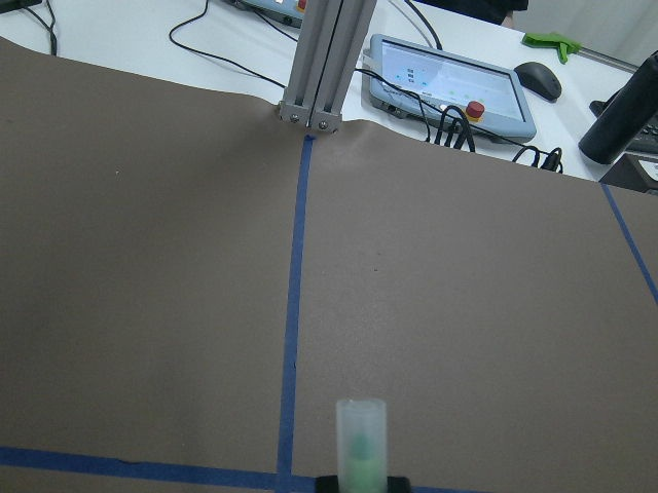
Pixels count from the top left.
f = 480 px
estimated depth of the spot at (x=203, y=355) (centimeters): 34.6
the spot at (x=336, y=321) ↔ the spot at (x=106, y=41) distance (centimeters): 61.4
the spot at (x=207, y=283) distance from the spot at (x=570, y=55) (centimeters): 114.8
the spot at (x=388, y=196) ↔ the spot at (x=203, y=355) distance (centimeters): 25.8
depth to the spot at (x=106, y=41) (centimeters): 72.8
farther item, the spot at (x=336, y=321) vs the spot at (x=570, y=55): spot at (x=570, y=55)
